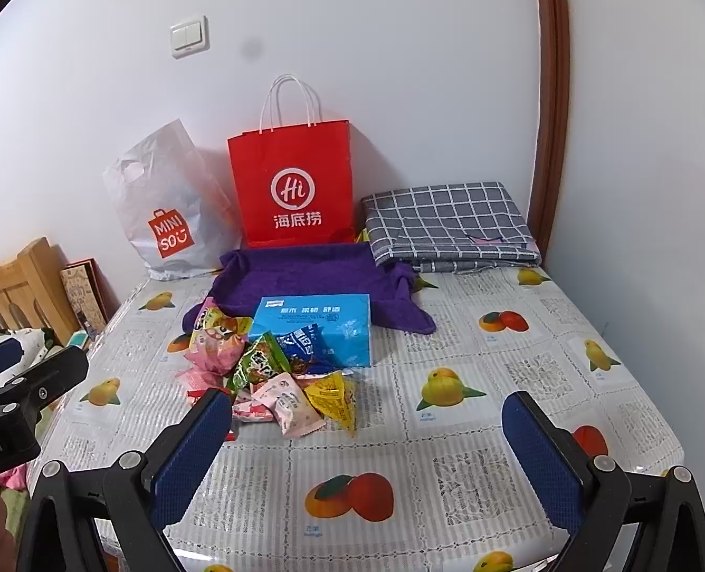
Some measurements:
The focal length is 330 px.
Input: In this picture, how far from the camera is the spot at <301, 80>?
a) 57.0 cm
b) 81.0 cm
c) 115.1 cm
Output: a
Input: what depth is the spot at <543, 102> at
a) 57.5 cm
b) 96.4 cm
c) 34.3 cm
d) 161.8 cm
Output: a
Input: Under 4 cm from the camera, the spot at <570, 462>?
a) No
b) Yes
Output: a
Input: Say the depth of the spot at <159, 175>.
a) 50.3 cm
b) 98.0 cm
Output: a
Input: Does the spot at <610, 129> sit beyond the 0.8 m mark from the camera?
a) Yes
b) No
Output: b
